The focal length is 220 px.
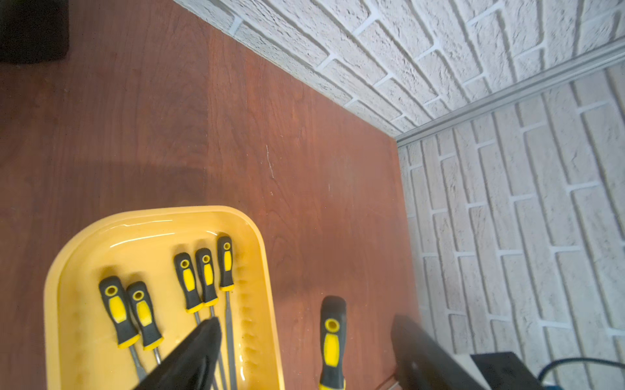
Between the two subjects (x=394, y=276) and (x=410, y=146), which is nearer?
(x=394, y=276)

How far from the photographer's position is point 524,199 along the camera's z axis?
52.3 centimetres

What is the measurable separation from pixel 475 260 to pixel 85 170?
783mm

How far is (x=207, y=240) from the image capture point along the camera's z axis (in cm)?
27.2

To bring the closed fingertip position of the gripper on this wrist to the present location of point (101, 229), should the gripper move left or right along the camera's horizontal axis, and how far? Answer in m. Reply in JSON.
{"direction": "left", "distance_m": 0.163}

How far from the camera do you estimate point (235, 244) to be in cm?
28.1

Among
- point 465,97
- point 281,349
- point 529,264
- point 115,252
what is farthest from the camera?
point 465,97

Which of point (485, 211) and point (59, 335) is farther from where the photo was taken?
point (485, 211)

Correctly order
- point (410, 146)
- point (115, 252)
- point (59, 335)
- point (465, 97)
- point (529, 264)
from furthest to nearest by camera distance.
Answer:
point (410, 146) → point (465, 97) → point (529, 264) → point (115, 252) → point (59, 335)

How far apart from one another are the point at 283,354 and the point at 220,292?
13.2cm

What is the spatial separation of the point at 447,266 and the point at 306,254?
0.485m

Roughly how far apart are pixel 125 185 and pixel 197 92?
150 mm

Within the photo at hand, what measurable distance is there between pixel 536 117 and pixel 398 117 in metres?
0.312

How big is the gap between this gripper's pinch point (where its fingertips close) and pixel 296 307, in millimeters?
271

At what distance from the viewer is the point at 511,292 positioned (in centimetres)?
52.6

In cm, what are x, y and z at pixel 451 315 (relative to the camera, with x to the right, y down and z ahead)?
(40.2, 30.5, 61.2)

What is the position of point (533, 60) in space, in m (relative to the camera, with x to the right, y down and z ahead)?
(0.491, -0.284, 0.474)

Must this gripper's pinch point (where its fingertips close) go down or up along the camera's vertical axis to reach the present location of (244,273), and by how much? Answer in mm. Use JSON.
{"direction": "down", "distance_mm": 37}

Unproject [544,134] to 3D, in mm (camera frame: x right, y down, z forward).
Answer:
(556, -145, 512)

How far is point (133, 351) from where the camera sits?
204 mm

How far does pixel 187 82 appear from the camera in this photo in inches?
11.61

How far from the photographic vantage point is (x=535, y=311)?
19.39 inches

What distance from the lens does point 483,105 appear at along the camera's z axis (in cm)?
58.5

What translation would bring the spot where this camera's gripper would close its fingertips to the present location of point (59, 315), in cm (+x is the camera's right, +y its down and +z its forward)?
(-17.0, 2.3, 5.3)

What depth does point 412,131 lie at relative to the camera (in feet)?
2.334

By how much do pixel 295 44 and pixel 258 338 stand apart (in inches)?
18.20

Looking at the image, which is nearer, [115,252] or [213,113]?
[115,252]
